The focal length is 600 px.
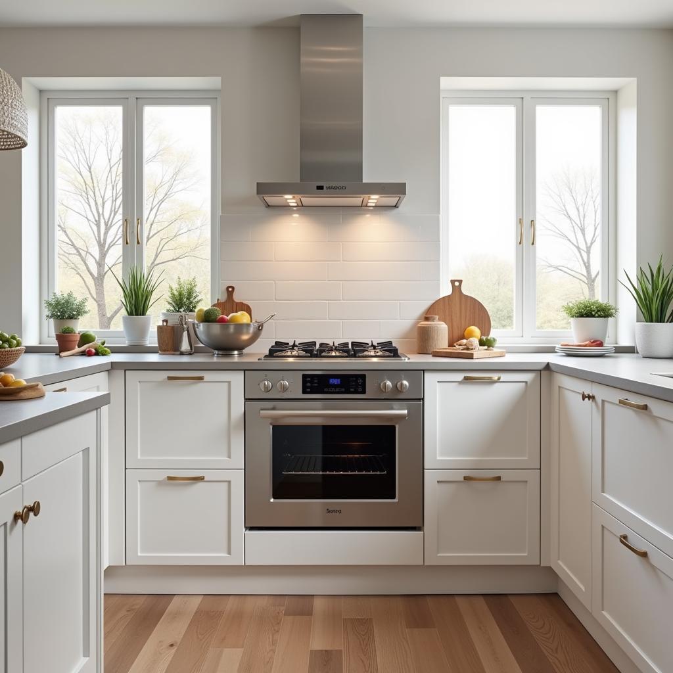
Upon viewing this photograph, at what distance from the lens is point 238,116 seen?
3084mm

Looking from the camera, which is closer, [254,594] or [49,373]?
[49,373]

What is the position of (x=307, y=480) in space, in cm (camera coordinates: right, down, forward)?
(-12, 61, 252)

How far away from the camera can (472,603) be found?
8.13ft

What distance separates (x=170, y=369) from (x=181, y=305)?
0.64m

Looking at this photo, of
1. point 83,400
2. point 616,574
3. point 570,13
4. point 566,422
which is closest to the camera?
point 83,400

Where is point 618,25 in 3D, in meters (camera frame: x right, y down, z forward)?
(1.43, -1.58, 3.02)

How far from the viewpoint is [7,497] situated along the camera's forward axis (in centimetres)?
108

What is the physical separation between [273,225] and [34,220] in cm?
131

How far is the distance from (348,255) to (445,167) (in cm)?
76

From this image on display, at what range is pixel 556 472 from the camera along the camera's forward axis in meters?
2.44

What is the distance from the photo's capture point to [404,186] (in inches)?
105

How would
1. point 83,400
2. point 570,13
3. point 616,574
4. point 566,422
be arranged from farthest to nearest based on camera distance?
1. point 570,13
2. point 566,422
3. point 616,574
4. point 83,400

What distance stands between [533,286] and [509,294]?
13cm

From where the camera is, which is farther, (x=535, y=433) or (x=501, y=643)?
(x=535, y=433)

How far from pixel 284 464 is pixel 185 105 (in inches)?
81.6

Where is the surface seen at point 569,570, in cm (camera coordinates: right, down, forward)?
(90, 90, 229)

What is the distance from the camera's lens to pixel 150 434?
2.52 metres

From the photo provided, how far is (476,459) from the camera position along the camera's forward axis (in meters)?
2.51

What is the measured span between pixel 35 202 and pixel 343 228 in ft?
5.52

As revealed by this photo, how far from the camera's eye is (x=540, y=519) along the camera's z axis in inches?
98.7

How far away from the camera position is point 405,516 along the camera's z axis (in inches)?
98.6

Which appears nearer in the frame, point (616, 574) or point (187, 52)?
point (616, 574)
